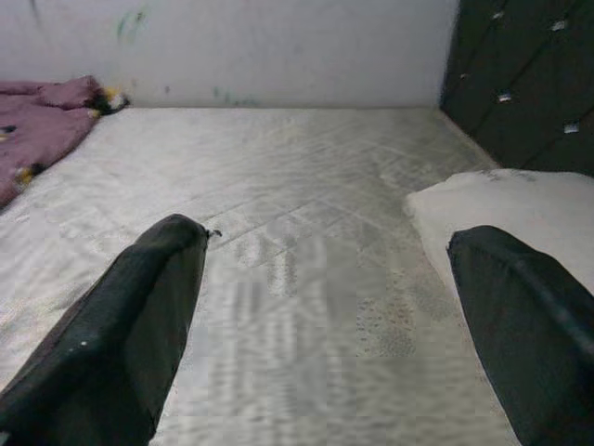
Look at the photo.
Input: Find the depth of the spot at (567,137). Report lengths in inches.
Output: 30.9 inches.
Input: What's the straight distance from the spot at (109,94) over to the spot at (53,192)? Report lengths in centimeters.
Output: 61.8 centimeters.
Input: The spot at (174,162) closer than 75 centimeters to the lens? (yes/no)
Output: No.
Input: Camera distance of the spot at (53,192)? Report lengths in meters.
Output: 0.912 meters.
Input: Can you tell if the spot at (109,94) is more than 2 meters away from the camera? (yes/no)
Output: No.
